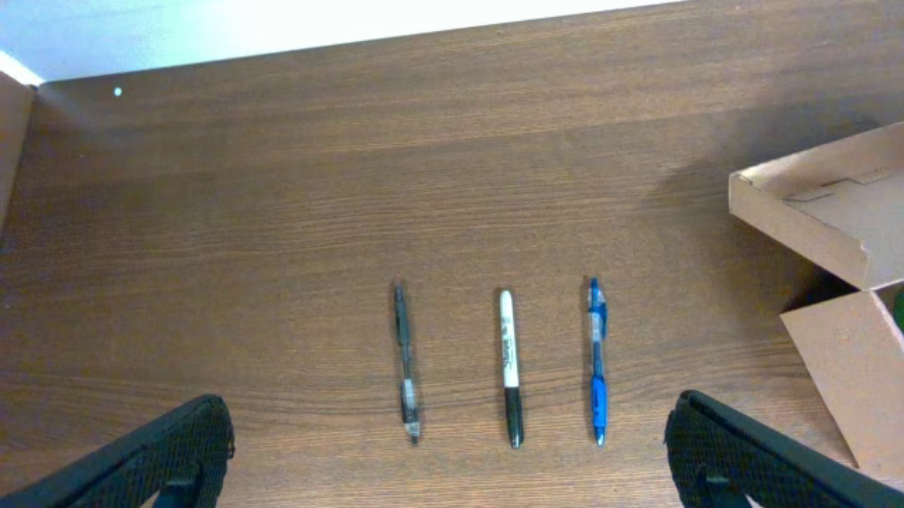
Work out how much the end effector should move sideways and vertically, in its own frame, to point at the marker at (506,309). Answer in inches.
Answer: Go 1.9 inches right and 6.2 inches down.
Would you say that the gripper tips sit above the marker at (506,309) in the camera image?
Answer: No.
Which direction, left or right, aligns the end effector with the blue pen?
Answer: Pretty sure it's right.
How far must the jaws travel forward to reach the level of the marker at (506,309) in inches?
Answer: Estimated 11.2 inches.
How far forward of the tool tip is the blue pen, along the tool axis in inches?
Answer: About 11.0 inches along the axis.
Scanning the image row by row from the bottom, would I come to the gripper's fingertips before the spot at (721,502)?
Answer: No.
